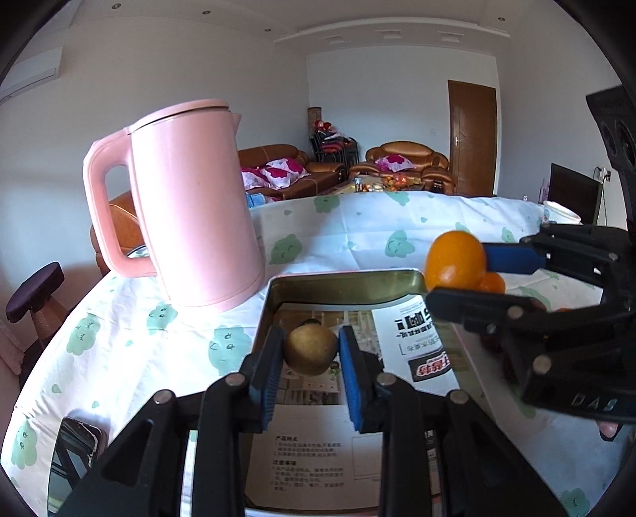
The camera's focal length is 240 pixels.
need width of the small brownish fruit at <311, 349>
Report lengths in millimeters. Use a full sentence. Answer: To grasp the small brownish fruit at <311, 349>, the gripper must open about 24 millimeters.
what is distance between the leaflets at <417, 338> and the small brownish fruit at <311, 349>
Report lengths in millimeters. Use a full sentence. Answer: The actual distance between the leaflets at <417, 338> and the small brownish fruit at <311, 349> is close to 138 millimeters.
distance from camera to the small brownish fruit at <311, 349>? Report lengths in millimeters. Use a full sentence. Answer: The distance between the lens and the small brownish fruit at <311, 349> is 105 millimeters.
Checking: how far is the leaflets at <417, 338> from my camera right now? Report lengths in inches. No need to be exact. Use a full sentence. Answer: Relative to the camera, the leaflets at <417, 338> sits at a depth of 8 inches.
